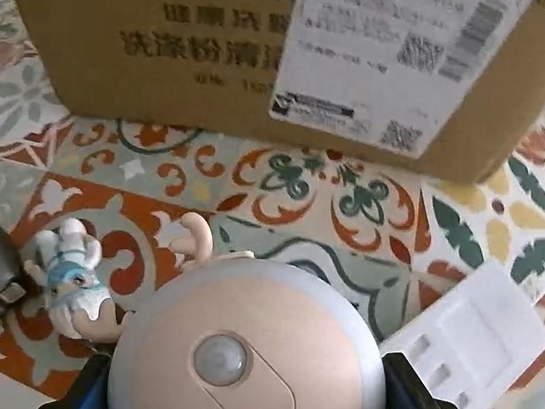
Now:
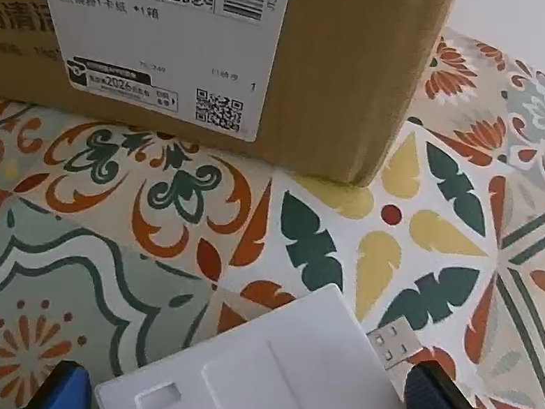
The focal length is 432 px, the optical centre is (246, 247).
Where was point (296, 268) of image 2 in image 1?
[455, 250]
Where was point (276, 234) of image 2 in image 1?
[436, 227]
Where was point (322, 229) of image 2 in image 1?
[462, 221]
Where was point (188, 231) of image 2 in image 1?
[379, 231]
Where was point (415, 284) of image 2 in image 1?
[522, 252]
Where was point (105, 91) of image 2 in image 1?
[303, 120]
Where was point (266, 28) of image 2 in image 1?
[461, 87]
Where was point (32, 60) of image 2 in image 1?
[227, 94]
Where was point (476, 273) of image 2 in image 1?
out of view
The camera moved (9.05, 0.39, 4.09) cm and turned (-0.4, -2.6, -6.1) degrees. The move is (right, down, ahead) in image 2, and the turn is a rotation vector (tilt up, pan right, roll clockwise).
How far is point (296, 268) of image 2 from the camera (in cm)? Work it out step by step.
Same point in image 1: (455, 250)
Lens distortion: too large to triangulate
Depth by eye ≈ 14.3 cm
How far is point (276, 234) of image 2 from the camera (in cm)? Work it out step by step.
Same point in image 1: (436, 227)
Lens distortion: too large to triangulate
Depth by eye ≈ 14.8 cm
